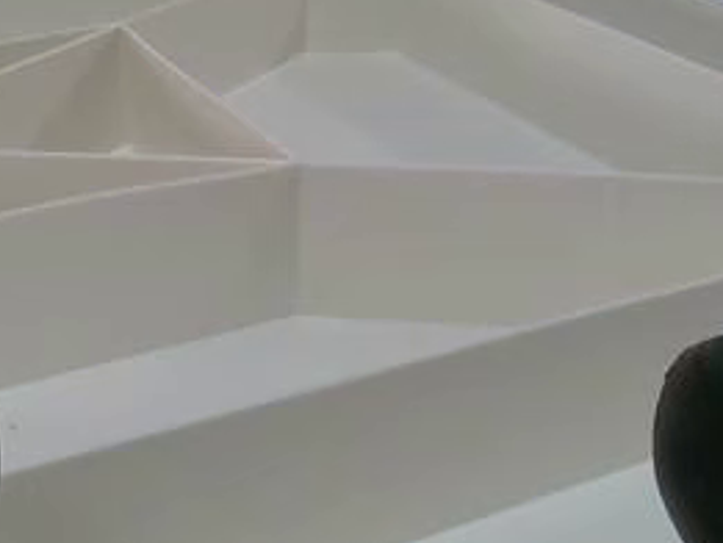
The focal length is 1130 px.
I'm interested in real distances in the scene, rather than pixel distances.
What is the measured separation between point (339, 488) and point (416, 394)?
0.017 metres

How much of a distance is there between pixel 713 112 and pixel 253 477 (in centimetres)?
17.0

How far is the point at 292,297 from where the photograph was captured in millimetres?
221

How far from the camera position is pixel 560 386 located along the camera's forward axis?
0.166 meters

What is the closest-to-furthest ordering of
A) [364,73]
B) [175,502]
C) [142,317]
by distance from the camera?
[175,502]
[142,317]
[364,73]

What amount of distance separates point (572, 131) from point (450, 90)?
0.051 meters

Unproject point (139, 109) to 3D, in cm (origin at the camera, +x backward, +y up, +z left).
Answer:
(-28.2, 4.1, 5.6)

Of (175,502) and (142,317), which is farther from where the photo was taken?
(142,317)

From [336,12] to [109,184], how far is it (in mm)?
177

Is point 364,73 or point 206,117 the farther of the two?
point 364,73

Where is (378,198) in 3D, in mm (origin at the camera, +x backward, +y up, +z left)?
(-215, 14, -3)

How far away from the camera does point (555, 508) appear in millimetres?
173

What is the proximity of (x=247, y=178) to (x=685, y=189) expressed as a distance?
80 mm

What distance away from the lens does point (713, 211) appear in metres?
0.215

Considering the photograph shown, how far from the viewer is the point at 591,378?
169 mm

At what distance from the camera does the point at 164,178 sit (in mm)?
213

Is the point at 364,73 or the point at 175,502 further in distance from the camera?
the point at 364,73

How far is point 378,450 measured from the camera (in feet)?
0.504

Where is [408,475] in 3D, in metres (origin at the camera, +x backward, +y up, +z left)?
(-0.159, -0.029, -0.006)

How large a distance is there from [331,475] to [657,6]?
224 millimetres

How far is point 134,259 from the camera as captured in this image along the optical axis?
0.199 meters

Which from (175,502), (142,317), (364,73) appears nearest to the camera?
(175,502)

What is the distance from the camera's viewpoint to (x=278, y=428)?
143mm
